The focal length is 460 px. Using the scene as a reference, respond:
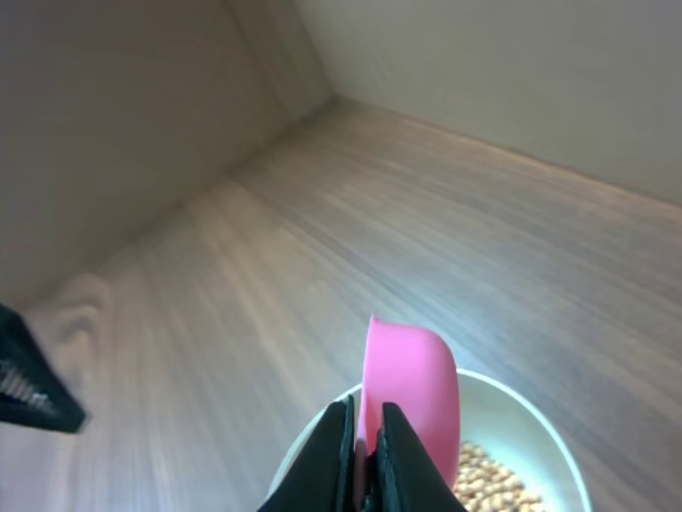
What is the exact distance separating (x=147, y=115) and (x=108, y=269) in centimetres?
27.5

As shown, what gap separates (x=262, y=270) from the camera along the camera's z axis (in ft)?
2.009

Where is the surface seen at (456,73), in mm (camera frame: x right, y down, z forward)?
(142, -223, 552)

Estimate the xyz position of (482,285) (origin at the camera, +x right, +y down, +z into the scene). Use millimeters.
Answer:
(135, 28, 433)

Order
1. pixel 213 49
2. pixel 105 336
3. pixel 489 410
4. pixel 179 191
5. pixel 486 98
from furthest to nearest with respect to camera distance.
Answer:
pixel 179 191 > pixel 213 49 > pixel 105 336 > pixel 486 98 > pixel 489 410

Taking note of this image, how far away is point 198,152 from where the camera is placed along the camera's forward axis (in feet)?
2.853

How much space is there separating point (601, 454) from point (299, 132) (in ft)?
2.438

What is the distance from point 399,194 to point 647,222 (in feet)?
0.939

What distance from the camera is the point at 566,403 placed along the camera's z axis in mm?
323

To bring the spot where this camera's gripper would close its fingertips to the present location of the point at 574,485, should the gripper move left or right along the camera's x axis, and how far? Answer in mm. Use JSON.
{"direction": "right", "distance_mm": 100}

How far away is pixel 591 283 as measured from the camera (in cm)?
38.1

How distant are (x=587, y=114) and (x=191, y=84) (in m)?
0.659

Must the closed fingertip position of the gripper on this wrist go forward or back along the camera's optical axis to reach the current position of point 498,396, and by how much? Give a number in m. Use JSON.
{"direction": "forward", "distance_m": 0.153}

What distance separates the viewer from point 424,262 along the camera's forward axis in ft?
1.607

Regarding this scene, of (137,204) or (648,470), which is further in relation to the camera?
(137,204)

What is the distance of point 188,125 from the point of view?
0.845 meters

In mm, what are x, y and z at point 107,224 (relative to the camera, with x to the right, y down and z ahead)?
(-423, -58, 857)

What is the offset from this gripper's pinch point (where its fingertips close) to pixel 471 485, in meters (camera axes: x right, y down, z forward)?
(0.073, 0.103, 0.176)

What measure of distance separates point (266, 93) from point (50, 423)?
72.5cm

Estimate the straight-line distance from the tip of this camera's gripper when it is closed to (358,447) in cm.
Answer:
1.1

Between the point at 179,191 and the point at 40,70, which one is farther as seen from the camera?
the point at 179,191

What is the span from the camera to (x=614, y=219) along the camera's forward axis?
0.417 metres

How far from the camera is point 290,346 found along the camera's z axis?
1.607 feet

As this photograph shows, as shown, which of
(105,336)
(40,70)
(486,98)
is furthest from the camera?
(40,70)

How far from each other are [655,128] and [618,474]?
274 millimetres

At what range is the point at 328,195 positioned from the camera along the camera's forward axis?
0.676m
